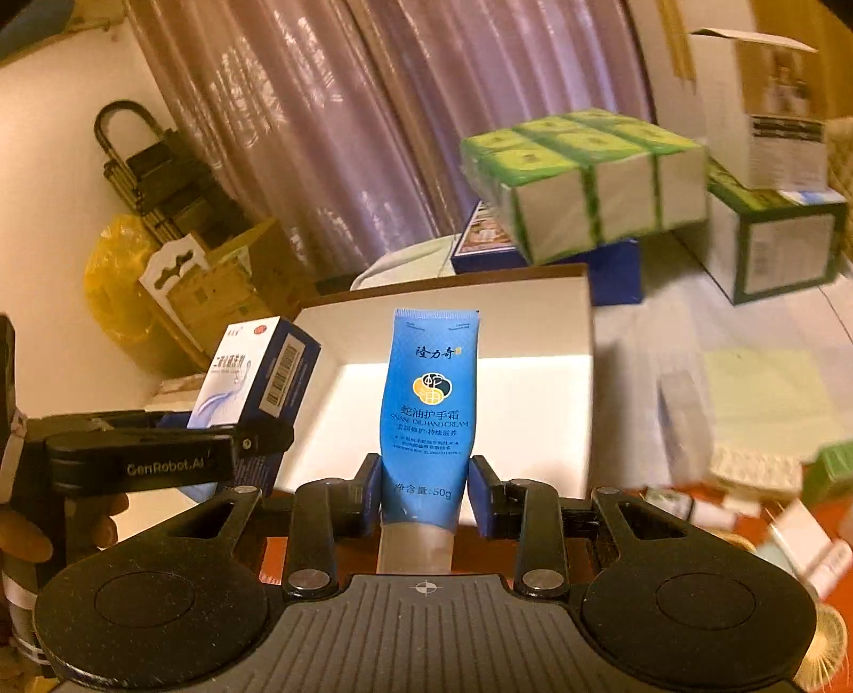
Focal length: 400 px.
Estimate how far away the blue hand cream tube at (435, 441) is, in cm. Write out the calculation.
Actual size ≈ 3.2 cm
Opposite edges: (380, 440), (472, 443)
Apparent size = √((472 - 380)² + (443 - 440)²) = 92 px
Depth = focal length · actual size / apparent size = 400 · 3.2 / 92 = 13.9 cm
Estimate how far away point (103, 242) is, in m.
1.072
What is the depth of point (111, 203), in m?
1.168
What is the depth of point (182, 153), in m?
1.447
